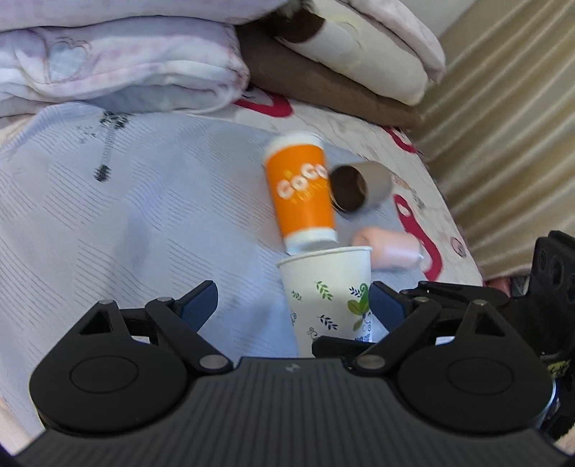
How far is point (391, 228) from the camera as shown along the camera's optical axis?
464 mm

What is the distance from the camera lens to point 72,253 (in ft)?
0.580

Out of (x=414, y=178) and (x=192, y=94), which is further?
(x=414, y=178)

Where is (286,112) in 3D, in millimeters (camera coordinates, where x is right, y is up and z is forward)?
(-8, 224, 515)

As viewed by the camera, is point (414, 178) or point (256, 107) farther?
point (414, 178)

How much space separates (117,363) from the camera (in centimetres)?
5.1

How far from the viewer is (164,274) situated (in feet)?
0.728

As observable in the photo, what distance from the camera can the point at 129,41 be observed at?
0.726 feet

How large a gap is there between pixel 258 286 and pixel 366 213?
0.251 meters

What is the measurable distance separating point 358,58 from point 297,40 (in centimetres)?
14.5

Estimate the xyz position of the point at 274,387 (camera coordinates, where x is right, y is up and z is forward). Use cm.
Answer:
(-0.4, -3.7, 5.2)

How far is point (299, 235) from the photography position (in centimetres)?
28.0

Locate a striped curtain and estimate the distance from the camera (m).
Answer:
[503,126], 0.768 m

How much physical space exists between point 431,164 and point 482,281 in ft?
2.143

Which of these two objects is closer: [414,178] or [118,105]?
[118,105]

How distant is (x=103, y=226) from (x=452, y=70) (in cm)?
136.1

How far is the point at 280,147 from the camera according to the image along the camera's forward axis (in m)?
0.311

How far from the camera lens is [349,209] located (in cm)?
38.9
